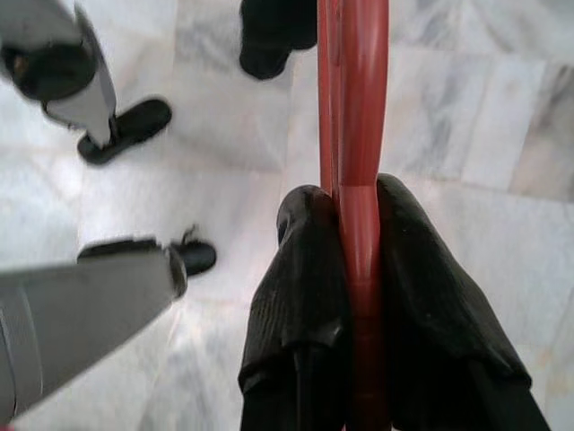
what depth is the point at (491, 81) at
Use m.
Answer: 0.795 m
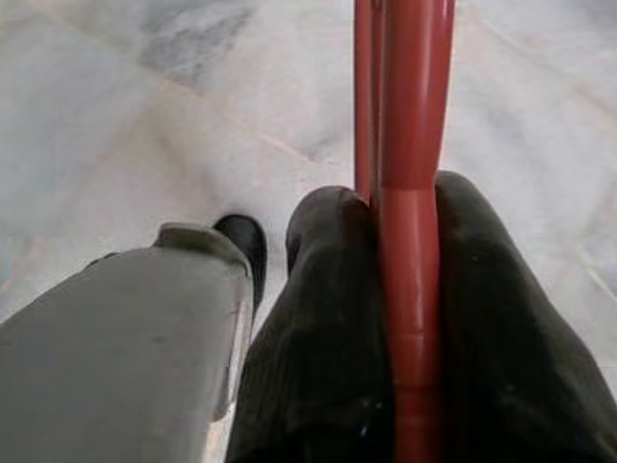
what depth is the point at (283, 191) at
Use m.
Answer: 0.623 m
